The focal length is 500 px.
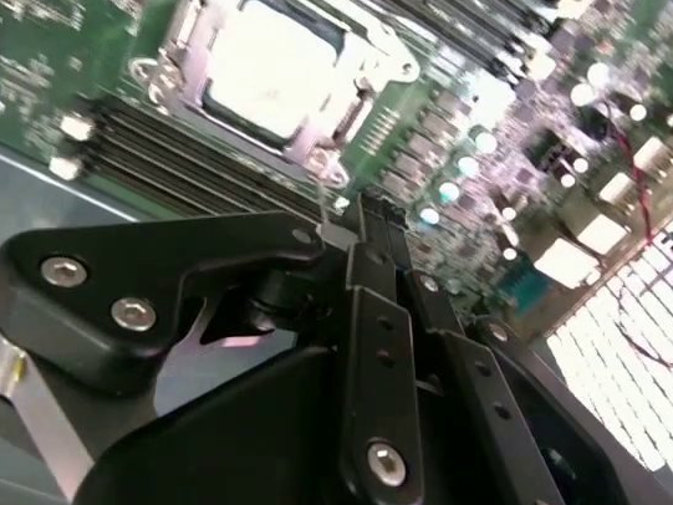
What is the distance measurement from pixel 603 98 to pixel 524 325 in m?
0.108

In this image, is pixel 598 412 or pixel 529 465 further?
pixel 598 412

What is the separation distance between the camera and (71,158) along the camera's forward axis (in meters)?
0.207

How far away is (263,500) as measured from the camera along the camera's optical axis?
5.8cm

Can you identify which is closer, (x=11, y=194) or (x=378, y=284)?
(x=378, y=284)

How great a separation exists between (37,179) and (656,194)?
268 millimetres

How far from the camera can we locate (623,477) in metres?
0.085

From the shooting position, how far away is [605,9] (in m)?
0.188

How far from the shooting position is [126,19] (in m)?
0.193

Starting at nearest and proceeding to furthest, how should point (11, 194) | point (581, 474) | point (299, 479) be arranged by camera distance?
point (299, 479)
point (581, 474)
point (11, 194)

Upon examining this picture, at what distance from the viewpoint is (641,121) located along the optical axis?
8.11 inches

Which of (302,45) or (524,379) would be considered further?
(302,45)

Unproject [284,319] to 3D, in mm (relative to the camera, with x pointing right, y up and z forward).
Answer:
(-12, -15, 109)

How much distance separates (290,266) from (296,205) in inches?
5.12

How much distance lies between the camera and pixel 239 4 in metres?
0.184

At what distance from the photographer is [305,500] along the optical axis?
61 mm

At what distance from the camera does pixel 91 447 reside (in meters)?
0.062

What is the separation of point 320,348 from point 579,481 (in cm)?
5.4

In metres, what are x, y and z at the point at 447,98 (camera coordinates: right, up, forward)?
(0.045, 0.063, 0.202)

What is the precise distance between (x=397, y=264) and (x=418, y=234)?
0.385ft

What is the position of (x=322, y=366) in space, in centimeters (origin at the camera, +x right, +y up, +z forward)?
(-0.2, -2.0, 8.5)

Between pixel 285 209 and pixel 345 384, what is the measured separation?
16.8cm

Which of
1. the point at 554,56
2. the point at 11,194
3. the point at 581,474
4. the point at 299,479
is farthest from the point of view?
the point at 11,194
